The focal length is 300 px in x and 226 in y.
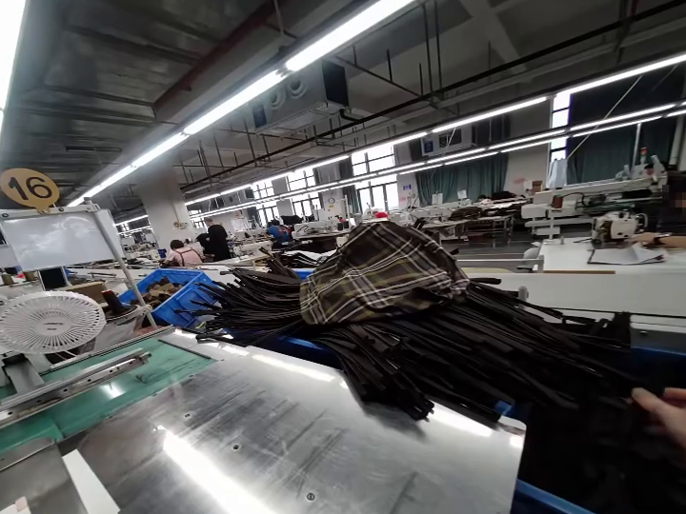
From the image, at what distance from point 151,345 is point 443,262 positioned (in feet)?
2.57

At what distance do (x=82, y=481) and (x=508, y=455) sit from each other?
50.9 cm

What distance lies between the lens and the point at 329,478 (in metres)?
0.30

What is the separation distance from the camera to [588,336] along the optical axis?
774mm

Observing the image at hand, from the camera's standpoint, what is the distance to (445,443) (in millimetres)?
371

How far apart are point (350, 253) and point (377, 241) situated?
0.08 m

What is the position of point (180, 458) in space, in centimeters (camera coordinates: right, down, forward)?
(-20.6, 34.7, 31.8)

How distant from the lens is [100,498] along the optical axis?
10.00 inches

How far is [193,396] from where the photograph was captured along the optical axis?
458 millimetres

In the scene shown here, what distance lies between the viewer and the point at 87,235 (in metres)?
0.81

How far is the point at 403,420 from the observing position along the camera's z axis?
0.41 meters

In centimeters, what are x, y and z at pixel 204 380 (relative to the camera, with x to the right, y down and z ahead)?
(-26.7, 32.1, 51.6)

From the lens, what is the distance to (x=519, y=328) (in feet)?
2.15

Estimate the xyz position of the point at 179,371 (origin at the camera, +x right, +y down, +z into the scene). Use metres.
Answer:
(-0.350, 0.327, 0.561)

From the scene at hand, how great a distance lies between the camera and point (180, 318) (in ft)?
4.02
